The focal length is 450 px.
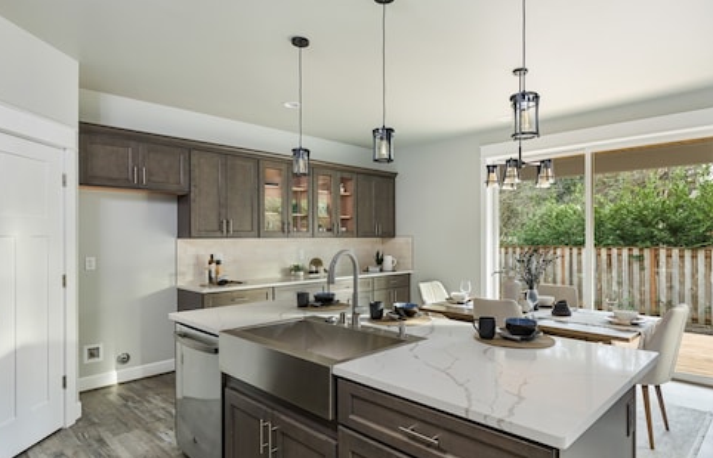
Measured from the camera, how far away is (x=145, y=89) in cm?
411

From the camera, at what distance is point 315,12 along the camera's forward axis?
269 cm

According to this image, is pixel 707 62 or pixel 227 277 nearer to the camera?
pixel 707 62

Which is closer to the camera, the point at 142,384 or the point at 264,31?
the point at 264,31

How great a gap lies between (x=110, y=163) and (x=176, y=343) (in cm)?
205

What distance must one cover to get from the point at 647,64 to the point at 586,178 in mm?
1553

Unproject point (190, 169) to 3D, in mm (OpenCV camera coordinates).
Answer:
(-1586, -567, 4443)

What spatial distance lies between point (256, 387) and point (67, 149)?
2.45 meters

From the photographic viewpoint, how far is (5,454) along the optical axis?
9.17 ft

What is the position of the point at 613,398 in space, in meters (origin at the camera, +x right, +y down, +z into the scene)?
(0.78, 0.51, 1.28)

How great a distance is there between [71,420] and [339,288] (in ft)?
9.15

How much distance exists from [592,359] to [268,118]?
4.23m

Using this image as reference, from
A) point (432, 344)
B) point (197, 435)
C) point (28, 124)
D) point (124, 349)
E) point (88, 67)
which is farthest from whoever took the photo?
point (124, 349)

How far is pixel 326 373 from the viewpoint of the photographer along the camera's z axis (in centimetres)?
168

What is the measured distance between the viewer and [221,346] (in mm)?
2277

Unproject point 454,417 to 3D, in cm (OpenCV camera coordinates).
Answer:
(29, 55, 126)

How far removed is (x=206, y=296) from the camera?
4.21 meters

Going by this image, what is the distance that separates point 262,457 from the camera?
2.04 meters

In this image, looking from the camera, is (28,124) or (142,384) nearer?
(28,124)

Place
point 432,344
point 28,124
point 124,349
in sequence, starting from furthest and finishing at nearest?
1. point 124,349
2. point 28,124
3. point 432,344

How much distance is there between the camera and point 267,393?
2.03m

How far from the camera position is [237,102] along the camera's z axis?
446 cm

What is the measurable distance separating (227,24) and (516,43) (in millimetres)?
1866
